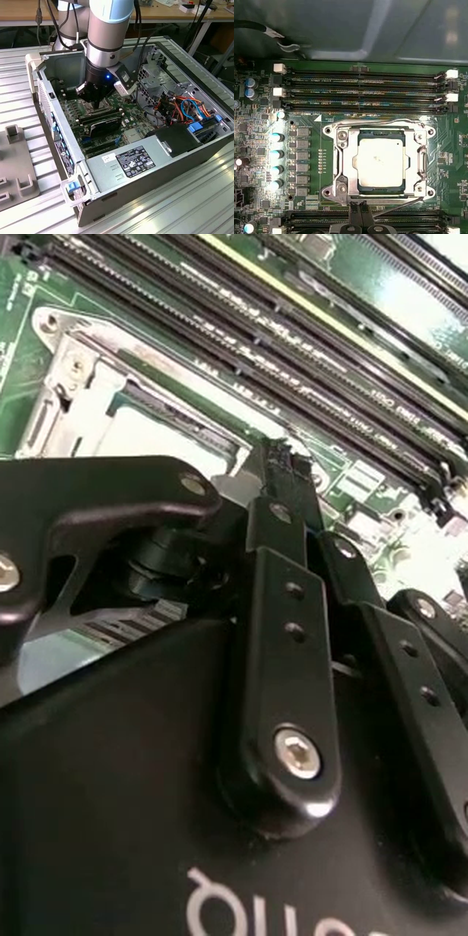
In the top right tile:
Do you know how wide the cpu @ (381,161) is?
4.4cm
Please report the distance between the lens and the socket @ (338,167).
20.0cm
